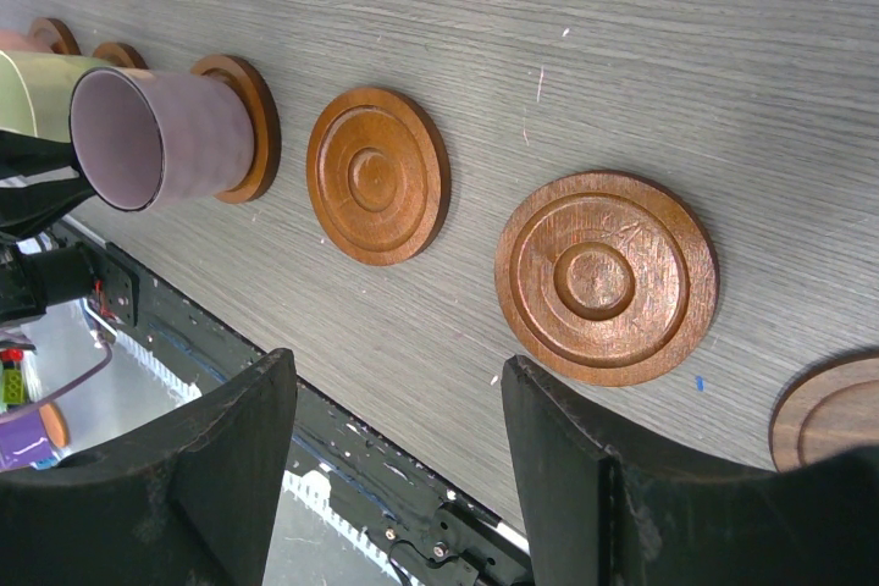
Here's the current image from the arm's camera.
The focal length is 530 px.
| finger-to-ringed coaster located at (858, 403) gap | 20 centimetres. |
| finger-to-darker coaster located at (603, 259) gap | 15 centimetres. |
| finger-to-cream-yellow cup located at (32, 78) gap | 42 centimetres. |
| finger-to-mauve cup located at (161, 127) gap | 26 centimetres. |
